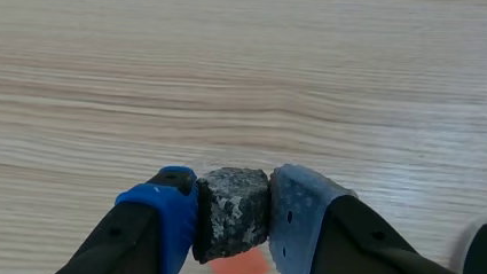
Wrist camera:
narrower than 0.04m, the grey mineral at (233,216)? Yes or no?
yes
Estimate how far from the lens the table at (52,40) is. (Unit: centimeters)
around 24.2cm
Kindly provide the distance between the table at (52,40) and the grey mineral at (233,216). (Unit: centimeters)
around 16.2cm
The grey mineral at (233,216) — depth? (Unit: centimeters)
around 13.8cm
